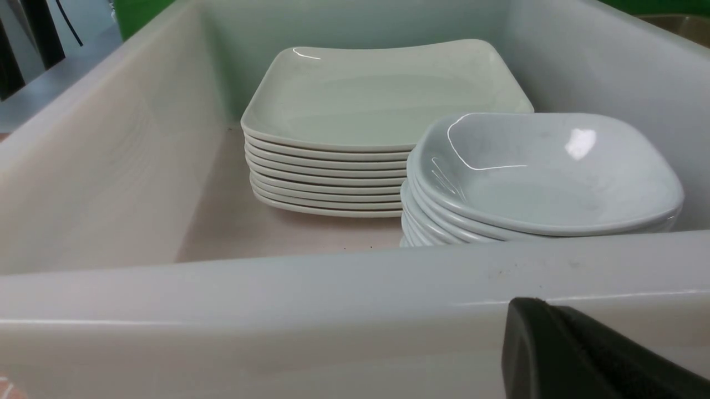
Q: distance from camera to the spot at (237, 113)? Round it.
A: 59 cm.
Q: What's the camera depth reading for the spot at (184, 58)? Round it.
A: 45 cm.
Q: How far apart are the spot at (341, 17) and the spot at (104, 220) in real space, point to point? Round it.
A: 37 cm.
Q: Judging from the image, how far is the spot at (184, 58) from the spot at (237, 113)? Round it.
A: 15 cm.
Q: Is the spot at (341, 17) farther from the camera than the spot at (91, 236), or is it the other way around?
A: The spot at (341, 17).
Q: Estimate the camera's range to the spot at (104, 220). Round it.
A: 29 cm.
